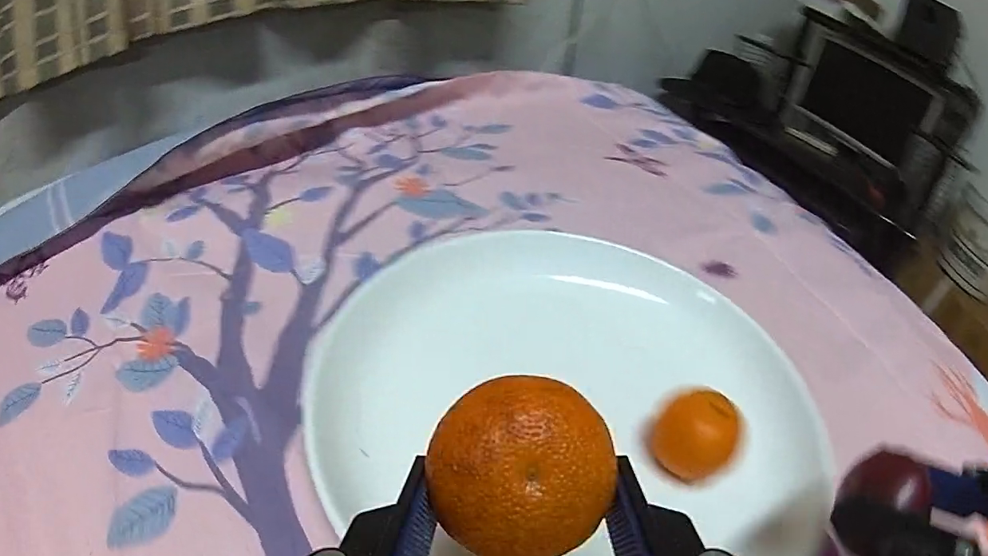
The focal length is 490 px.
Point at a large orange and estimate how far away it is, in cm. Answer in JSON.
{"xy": [522, 469], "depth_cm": 9.5}
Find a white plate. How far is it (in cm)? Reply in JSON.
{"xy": [446, 302], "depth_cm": 27.2}
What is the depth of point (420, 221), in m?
0.34
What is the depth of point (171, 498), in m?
0.17
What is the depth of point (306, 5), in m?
0.63
